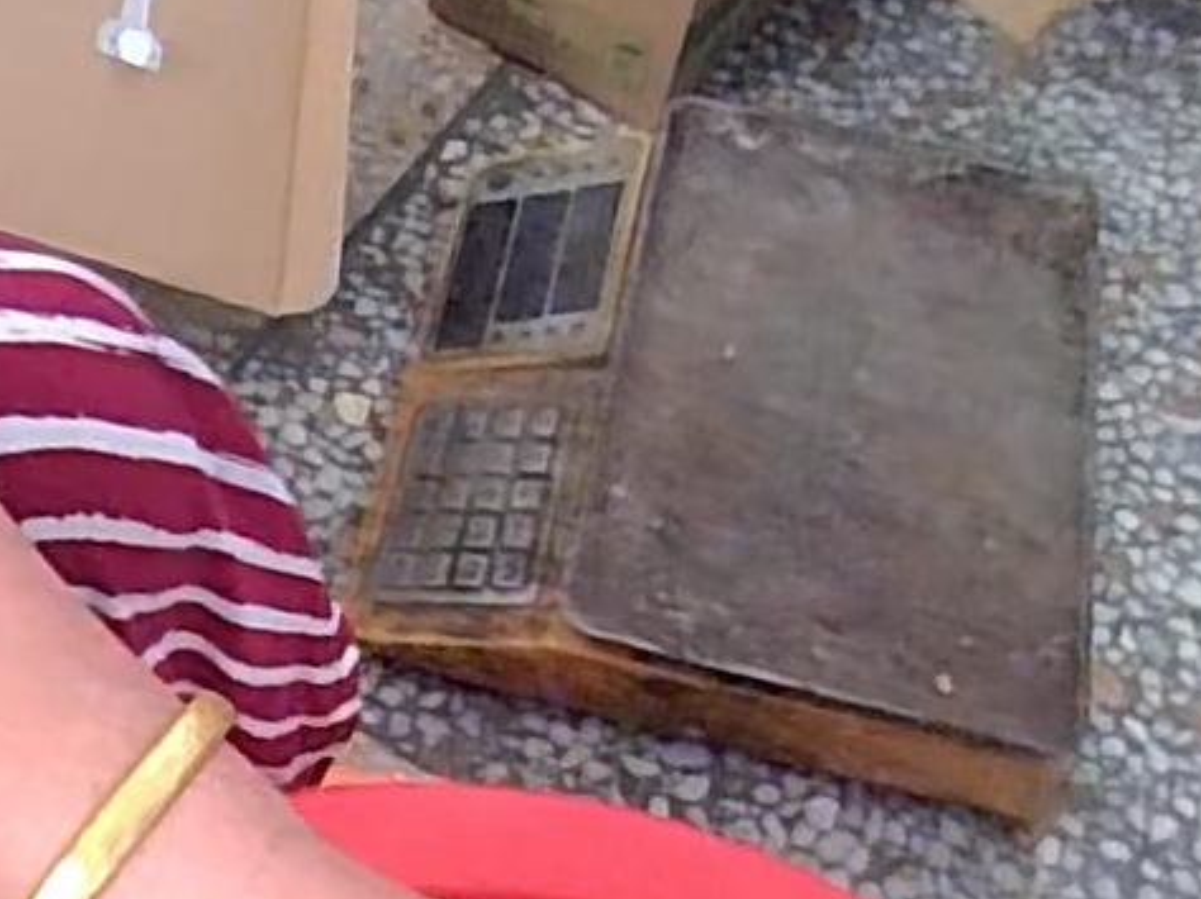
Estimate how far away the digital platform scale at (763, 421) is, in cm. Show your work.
Edges: (383, 431), (1090, 618)
True size ≈ 37.8 cm
Size in pixels = sqrt((1090 - 383)^2 + (618 - 431)^2) = 731 px
Focal length ≈ 1570 px
Distance = focal length * true size / size in pixels = 1570 * 37.8 / 731 = 81.2 cm
